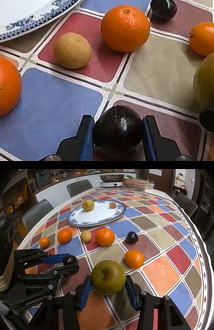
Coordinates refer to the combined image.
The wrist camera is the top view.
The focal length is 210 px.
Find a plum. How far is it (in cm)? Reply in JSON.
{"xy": [118, 134], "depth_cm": 10.5}
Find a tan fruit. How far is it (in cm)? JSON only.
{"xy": [72, 50], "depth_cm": 14.8}
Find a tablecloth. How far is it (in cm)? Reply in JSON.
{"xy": [52, 109], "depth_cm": 14.0}
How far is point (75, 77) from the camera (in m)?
0.16
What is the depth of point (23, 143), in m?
0.12
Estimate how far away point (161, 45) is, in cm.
18.6
